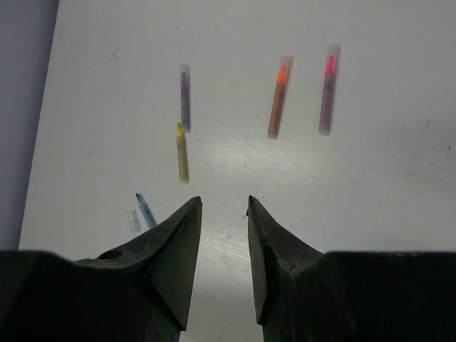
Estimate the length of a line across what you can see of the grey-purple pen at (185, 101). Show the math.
Actual size ≈ 12.4 cm
Endpoints: (184, 64), (186, 132)
Apparent size = √((186 − 184)² + (132 − 64)²) = 68 px
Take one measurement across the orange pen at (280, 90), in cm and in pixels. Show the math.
Actual size ≈ 12.2 cm
Endpoints: (272, 138), (287, 56)
Apparent size = √((287 − 272)² + (138 − 56)²) = 83 px
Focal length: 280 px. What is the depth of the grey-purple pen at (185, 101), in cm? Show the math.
Distance from the camera = focal length × actual size ÷ apparent size = 280 × 12.4 ÷ 68 = 51.1 cm
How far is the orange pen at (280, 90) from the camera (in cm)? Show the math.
Distance from the camera = focal length × actual size ÷ apparent size = 280 × 12.2 ÷ 83 = 41.2 cm
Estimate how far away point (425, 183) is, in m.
0.32
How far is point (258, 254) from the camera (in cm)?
9.6
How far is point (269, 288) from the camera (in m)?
0.07
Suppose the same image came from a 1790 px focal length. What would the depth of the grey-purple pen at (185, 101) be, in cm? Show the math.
Distance from the camera = focal length × actual size ÷ apparent size = 1790 × 12.4 ÷ 68 = 326.4 cm
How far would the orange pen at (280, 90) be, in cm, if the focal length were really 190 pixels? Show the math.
Distance from the camera = focal length × actual size ÷ apparent size = 190 × 12.2 ÷ 83 = 27.9 cm
